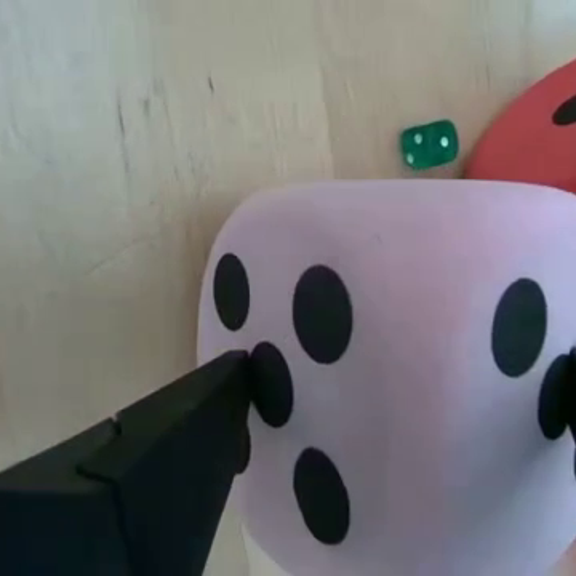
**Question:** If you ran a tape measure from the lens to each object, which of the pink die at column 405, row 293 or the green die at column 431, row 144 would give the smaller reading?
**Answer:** the pink die

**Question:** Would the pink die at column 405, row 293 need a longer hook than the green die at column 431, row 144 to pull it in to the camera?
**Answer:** no

